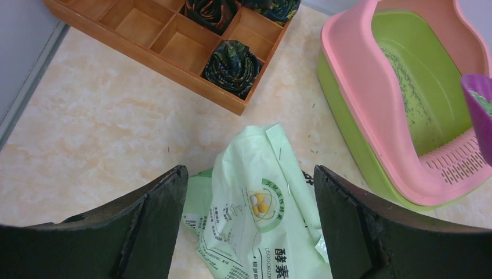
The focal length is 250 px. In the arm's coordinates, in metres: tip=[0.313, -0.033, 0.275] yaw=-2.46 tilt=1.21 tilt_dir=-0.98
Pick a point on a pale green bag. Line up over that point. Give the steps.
Pale green bag: at (250, 211)
Spot straight below the gripper: (219, 196)
Gap right in the image: about 0.027 m
Gap up in the image: about -0.018 m
Image right, in the arm's axes = (cos(yaw), sin(yaw)) = (cos(-2.46), sin(-2.46)) = (-0.777, -0.630)
Image up, in the arm's axes = (-sin(yaw), cos(yaw)) = (0.630, -0.777)
Move = gap right * image right + gap up * image up = 0.027 * (-0.777, -0.630) + (-0.018) * (0.630, -0.777) = (-0.032, -0.003) m
New position = tip + move = (0.313, -0.033) + (-0.032, -0.003) = (0.281, -0.036) m
Length of the move = sqrt((-0.032)^2 + (-0.003)^2) = 0.032 m
Lined up before the move (within 0.02 m)? 0.032 >= 0.02, so no
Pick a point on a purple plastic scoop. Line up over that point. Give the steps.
Purple plastic scoop: at (476, 82)
Spot straight below the gripper: (219, 196)
Gap right in the image: about 0.255 m
Gap up in the image: about 0.114 m
Image right, in the arm's axes = (cos(yaw), sin(yaw)) = (cos(-2.46), sin(-2.46)) = (-0.777, -0.630)
Image up, in the arm's axes = (-sin(yaw), cos(yaw)) = (0.630, -0.777)
Move = gap right * image right + gap up * image up = 0.255 * (-0.777, -0.630) + 0.114 * (0.630, -0.777) = (-0.126, -0.249) m
New position = tip + move = (0.313, -0.033) + (-0.126, -0.249) = (0.187, -0.282) m
Length of the move = sqrt((-0.126)^2 + (-0.249)^2) = 0.279 m
Lined up before the move (within 0.02 m)? 0.279 >= 0.02, so no
